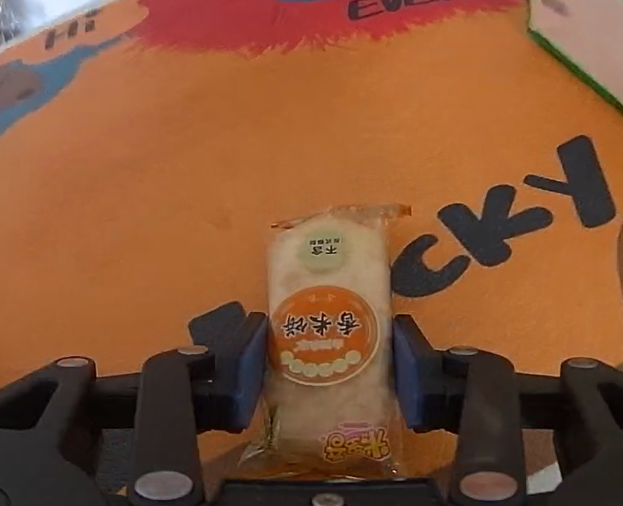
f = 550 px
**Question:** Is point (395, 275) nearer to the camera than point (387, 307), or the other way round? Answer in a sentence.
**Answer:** Pretty sure it's point (387, 307).

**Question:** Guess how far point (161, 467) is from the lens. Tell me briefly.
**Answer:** Roughly 0.064m from the viewpoint.

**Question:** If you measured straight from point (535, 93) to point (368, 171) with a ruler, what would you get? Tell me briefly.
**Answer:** Around 0.088m.

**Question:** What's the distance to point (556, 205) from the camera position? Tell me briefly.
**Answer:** 0.189m, roughly.

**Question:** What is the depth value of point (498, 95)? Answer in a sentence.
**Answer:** The depth is 0.235m.

